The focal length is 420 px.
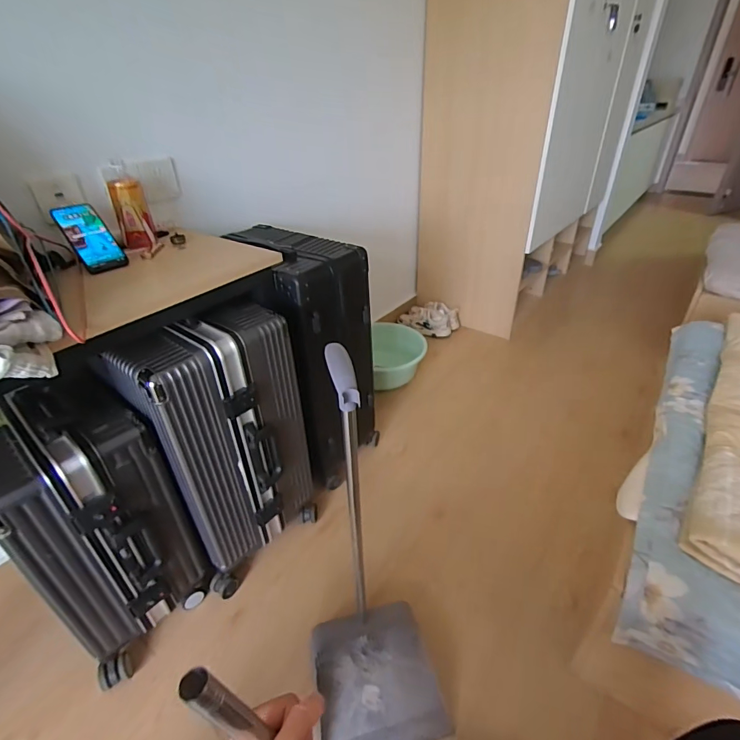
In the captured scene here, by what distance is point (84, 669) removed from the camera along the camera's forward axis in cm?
86.4

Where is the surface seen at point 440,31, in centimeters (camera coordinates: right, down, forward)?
(25.6, -122.6, 152.5)

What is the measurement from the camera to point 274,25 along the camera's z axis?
1308 mm

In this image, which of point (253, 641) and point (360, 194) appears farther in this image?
point (360, 194)

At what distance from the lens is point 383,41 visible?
1534 mm

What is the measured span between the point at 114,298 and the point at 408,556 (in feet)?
2.91

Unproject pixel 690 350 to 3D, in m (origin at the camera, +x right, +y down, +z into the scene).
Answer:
(0.917, -0.056, 1.207)

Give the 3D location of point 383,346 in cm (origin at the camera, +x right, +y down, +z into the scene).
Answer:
(5.5, -9.9, 176.0)

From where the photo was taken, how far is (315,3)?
1359 mm

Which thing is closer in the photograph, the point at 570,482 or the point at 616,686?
the point at 616,686

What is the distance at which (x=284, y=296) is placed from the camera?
2.971 feet

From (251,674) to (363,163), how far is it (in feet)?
5.63

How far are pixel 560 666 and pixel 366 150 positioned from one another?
5.796 ft

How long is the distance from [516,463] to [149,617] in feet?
3.61

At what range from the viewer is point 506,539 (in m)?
1.16

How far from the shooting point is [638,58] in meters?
2.11

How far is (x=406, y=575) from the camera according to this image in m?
1.04

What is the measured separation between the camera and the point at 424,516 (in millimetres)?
1206

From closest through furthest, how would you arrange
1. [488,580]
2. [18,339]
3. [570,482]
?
1. [18,339]
2. [488,580]
3. [570,482]

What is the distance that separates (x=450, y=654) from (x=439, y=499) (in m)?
0.42

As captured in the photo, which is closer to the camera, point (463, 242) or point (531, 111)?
point (531, 111)

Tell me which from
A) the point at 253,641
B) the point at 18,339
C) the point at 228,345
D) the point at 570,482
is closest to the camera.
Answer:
the point at 18,339

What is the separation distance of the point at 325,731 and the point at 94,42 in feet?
4.84
